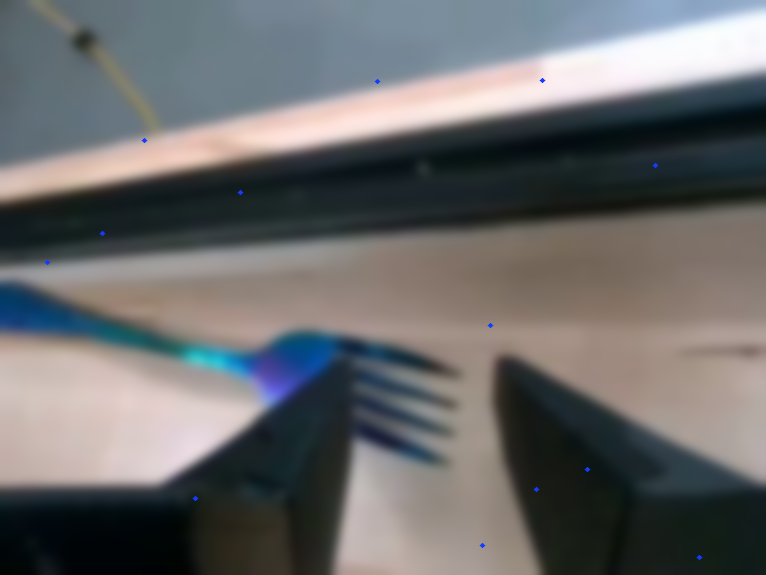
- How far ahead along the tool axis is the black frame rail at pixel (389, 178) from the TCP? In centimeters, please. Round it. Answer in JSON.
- {"value_cm": 3}
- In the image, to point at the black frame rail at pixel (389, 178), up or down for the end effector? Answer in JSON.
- {"value": "up"}
